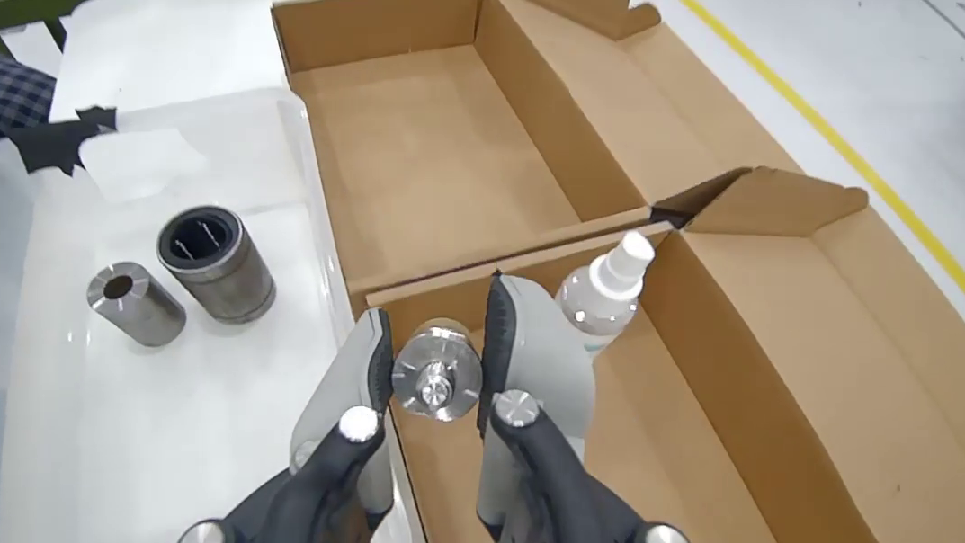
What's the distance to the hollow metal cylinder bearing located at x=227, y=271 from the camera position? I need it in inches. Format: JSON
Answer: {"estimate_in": 10.2}
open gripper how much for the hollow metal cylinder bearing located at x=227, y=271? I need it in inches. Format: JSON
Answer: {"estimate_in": 2.0}
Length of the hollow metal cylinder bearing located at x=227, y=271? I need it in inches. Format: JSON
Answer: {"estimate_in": 3.3}
